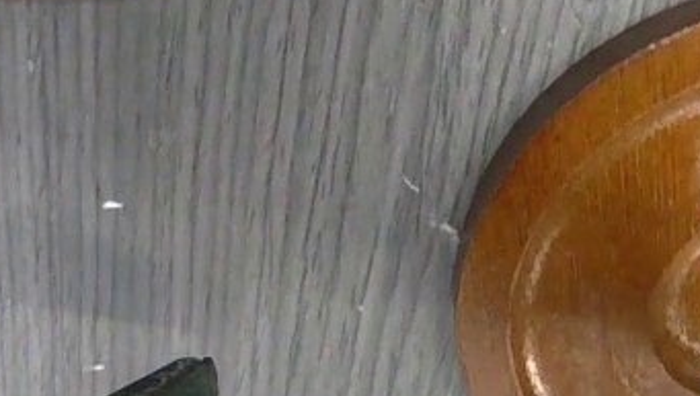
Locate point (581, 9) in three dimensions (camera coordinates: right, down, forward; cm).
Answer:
(3.5, -2.8, 13.3)

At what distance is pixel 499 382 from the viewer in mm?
152

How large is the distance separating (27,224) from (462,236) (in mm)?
73

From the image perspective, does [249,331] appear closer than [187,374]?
No

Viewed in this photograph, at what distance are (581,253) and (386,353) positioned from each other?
43mm

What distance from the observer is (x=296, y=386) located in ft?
0.552

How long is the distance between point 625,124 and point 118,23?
0.253ft

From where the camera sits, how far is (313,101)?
0.472 ft

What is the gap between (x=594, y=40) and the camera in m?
0.135

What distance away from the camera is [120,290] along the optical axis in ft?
0.532

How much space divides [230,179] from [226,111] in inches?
0.46

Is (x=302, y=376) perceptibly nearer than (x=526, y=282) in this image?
No

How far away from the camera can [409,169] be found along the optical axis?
14.7cm

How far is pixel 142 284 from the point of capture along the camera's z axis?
161mm

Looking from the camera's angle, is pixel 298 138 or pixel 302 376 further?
pixel 302 376

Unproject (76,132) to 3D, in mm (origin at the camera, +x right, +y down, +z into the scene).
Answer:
(-42, -10, 150)

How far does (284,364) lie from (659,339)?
69 millimetres

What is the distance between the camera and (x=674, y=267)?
0.142 metres

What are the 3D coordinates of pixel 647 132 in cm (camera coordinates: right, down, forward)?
(4.5, -1.0, 13.1)

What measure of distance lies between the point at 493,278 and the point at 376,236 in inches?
0.86

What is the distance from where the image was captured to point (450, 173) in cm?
14.7
